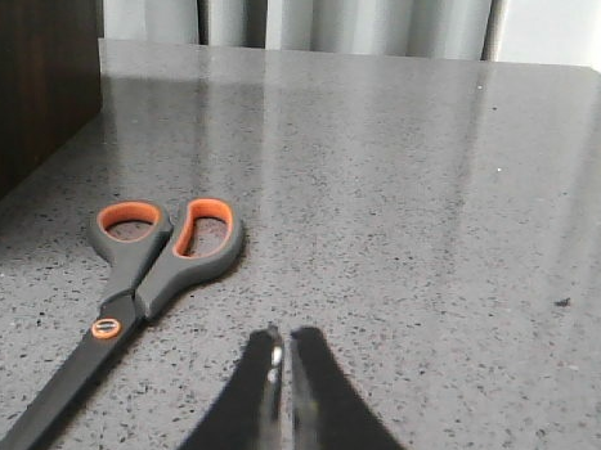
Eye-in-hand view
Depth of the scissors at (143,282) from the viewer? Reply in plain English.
From the lens, the scissors at (143,282) is about 10.7 inches away.

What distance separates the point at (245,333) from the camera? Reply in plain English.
From where the picture was taken, the point at (245,333) is about 10.3 inches away.

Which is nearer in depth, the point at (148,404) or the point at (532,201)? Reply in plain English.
Between the point at (148,404) and the point at (532,201), the one closer to the camera is the point at (148,404).

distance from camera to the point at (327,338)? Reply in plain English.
The point at (327,338) is at a depth of 10.3 inches.

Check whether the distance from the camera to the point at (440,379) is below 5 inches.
no

